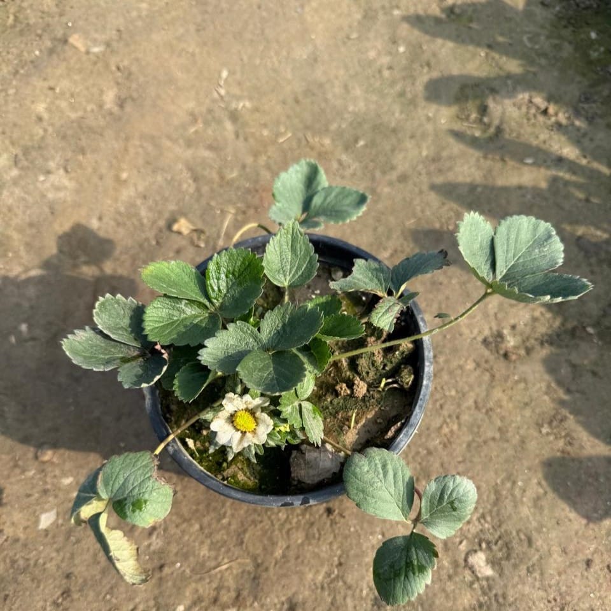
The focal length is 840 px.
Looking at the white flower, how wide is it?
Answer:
About 30 millimeters, judging by the image.
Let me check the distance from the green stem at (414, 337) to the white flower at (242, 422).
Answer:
Just about 99 millimeters.
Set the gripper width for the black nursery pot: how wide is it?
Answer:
Looks like 154 millimeters.
